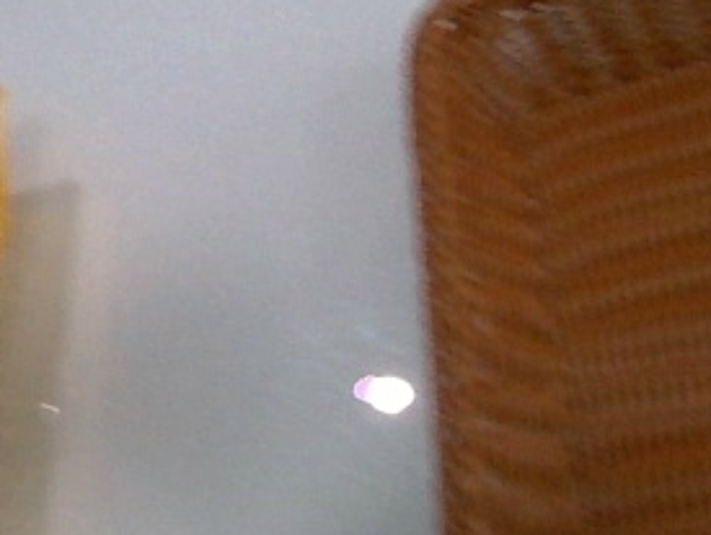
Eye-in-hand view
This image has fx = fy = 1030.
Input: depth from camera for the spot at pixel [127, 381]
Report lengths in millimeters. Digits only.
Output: 529
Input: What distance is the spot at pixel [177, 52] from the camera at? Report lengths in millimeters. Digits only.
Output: 656
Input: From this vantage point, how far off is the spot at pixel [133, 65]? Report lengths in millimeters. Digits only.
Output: 667
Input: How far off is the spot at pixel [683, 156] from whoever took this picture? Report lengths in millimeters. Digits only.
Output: 464
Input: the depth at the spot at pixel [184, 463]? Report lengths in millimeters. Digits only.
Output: 489
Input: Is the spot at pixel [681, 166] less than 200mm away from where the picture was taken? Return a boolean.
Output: false
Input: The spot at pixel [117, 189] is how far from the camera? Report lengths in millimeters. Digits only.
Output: 609
